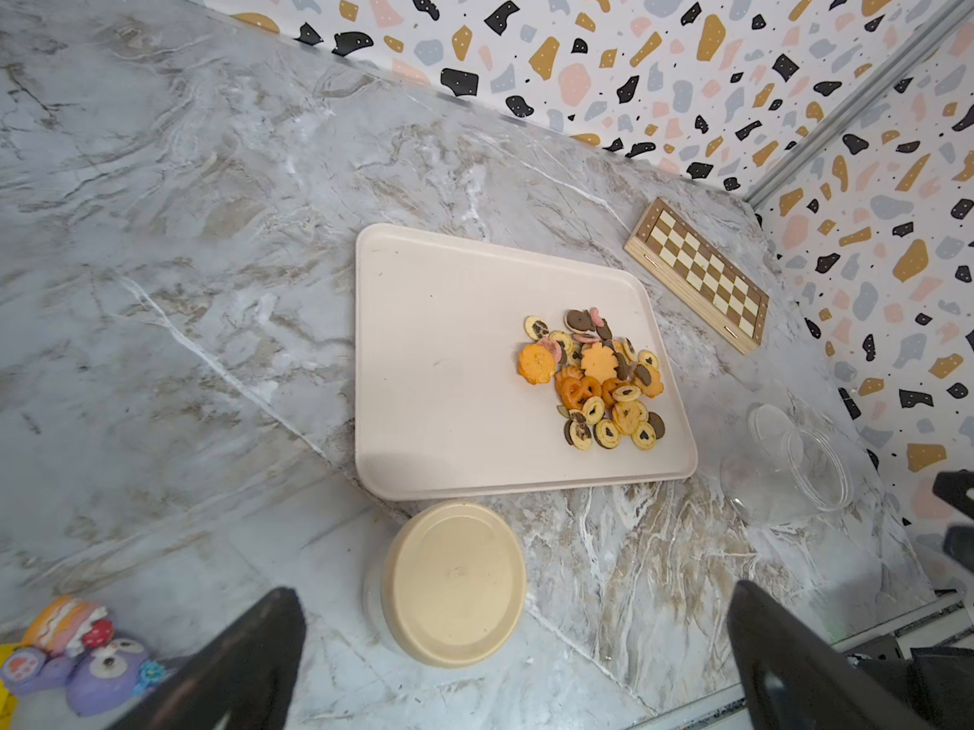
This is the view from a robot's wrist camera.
How about the beige round lid, does it exceed 3.7 centimetres across? Yep.
